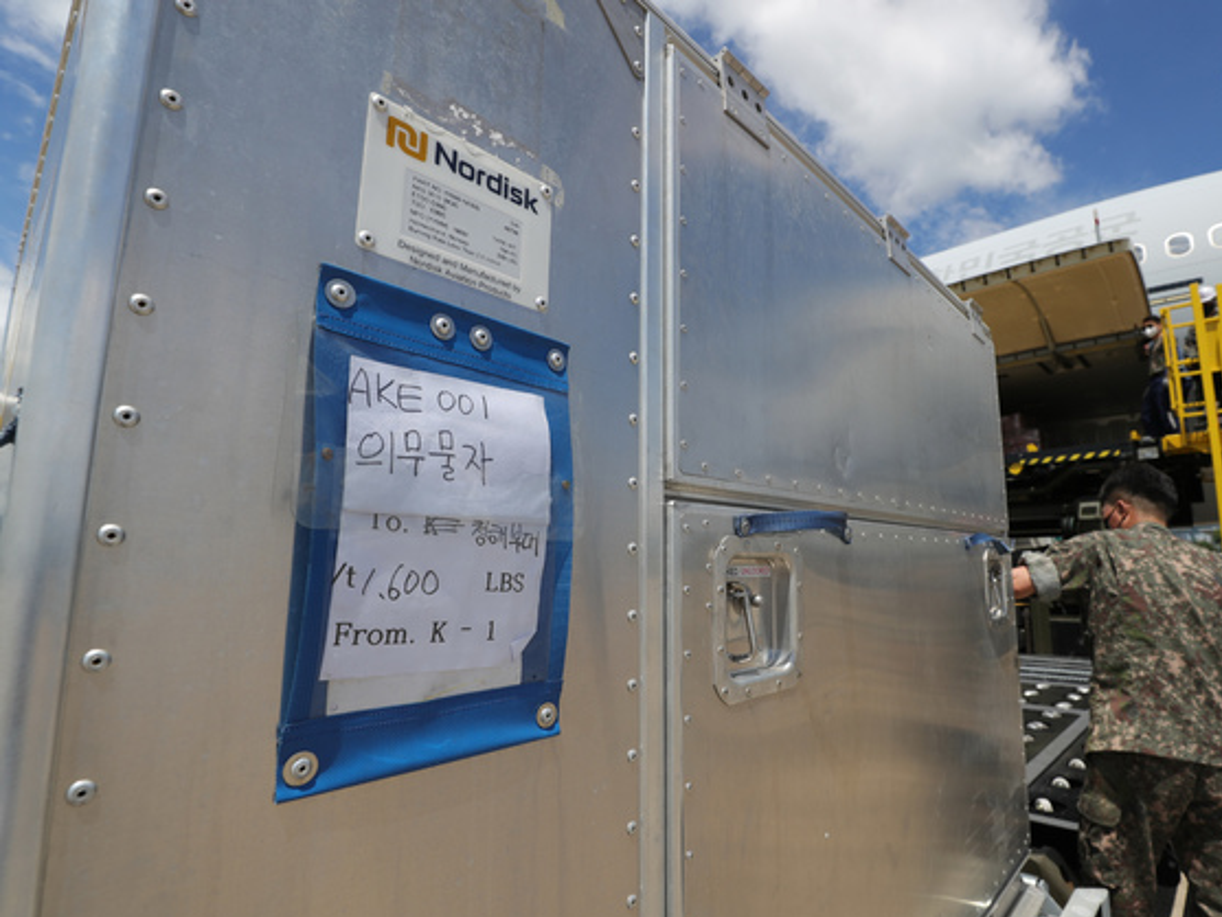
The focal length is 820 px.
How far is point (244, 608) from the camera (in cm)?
63.9
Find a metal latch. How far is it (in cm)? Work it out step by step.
Location: (755, 619)
Edge pixels: (751, 698), (755, 545)
Size in pixels = sqrt((755 - 751)**2 + (698 - 545)**2) = 153 px
Real size ~ 19.3 cm
Depth = focal length * real size / size in pixels = 820 * 19.3 / 153 = 103.4 cm
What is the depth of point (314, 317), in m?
0.683
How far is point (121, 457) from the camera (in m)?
0.601
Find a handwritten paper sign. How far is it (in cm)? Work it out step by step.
Location: (437, 525)
Edge pixels: (420, 672), (453, 378)
Size in pixels = sqrt((453 - 420)**2 + (672 - 378)**2) = 296 px
Real size ~ 26.1 cm
Depth = focal length * real size / size in pixels = 820 * 26.1 / 296 = 72.3 cm
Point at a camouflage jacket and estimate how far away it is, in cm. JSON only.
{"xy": [1163, 641], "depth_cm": 173.0}
